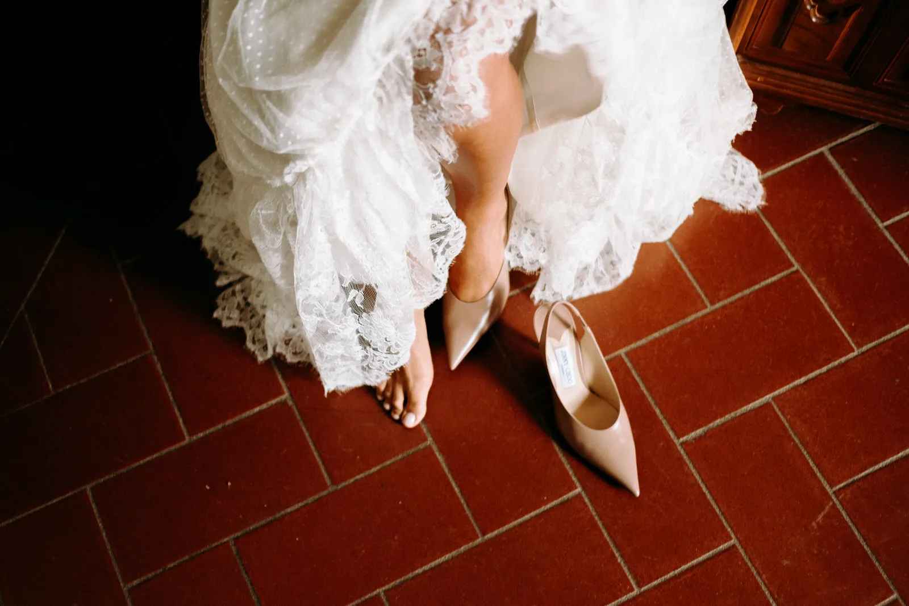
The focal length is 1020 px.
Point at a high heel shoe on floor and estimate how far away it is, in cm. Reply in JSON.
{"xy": [586, 395], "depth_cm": 119.9}
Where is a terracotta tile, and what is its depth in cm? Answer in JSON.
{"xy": [207, 490], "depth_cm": 119.4}
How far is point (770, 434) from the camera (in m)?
1.19
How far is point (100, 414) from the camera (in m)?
1.23
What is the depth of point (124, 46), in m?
1.41
